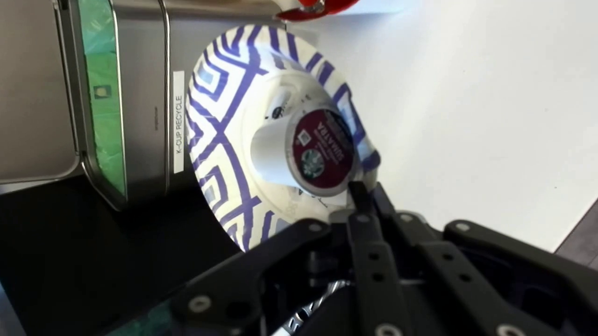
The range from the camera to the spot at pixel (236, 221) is 23.2 cm.
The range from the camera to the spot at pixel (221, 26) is 35.1 cm.
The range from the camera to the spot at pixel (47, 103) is 38.0 cm.
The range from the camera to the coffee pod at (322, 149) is 18.0 cm.
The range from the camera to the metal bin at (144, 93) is 32.2 cm.
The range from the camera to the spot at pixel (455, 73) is 32.5 cm.
